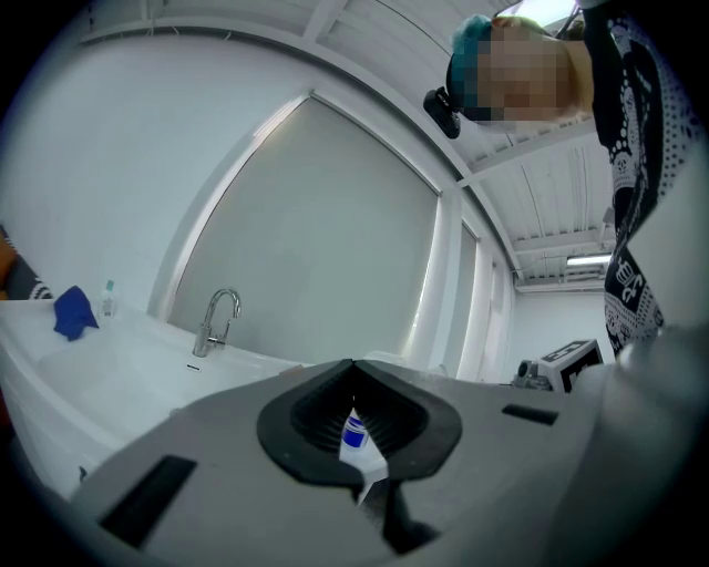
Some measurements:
The photo places point (x=428, y=255) at a depth of 1.46 meters.
Point (x=411, y=327) is at a depth of 1.31 meters.
When point (x=275, y=320) and point (x=417, y=347) are compared by distance to the camera, the closer is point (x=275, y=320).
Measured from the camera, point (x=479, y=295) is 1.93 meters away.
Of the two, point (x=271, y=183) and point (x=388, y=175), the farther is point (x=388, y=175).
